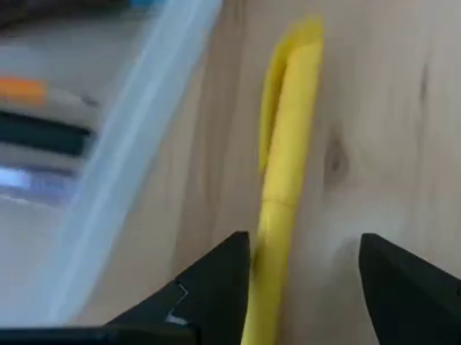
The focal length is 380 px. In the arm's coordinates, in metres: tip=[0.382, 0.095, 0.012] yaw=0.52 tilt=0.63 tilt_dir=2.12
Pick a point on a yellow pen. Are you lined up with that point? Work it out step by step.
Yellow pen: pixel (284, 169)
Going straight down, the gripper lands at: (305, 252)
Error right in the image ~ -0.006 m
Error up in the image ~ 0.023 m
Image right, in the arm's axes = (cos(yaw), sin(yaw)) = (cos(0.52), sin(0.52)) = (0.868, 0.497)
Image up, in the arm's axes = (-sin(yaw), cos(yaw)) = (-0.497, 0.868)
Move = error right * image right + error up * image up = -0.006 * (0.868, 0.497) + 0.023 * (-0.497, 0.868) = (-0.017, 0.017) m
New position = tip + move = (0.382, 0.095) + (-0.017, 0.017) = (0.365, 0.112) m
Distance to move = sqrt((-0.017)**2 + 0.017**2) = 0.024 m
Lined up (within 0.02 m)? 0.024 >= 0.02, so no
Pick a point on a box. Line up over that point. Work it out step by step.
Box: pixel (136, 122)
Going straight down, the gripper lands at: (305, 252)
Error right in the image ~ -0.052 m
Error up in the image ~ 0.039 m
Image right, in the arm's axes = (cos(yaw), sin(yaw)) = (cos(0.52), sin(0.52)) = (0.868, 0.497)
Image up, in the arm's axes = (-sin(yaw), cos(yaw)) = (-0.497, 0.868)
Move = error right * image right + error up * image up = -0.052 * (0.868, 0.497) + 0.039 * (-0.497, 0.868) = (-0.065, 0.008) m
New position = tip + move = (0.382, 0.095) + (-0.065, 0.008) = (0.317, 0.103) m
Distance to move = sqrt((-0.065)**2 + 0.008**2) = 0.065 m
Lined up to begin with (within 0.02 m)? 0.065 >= 0.02, so no
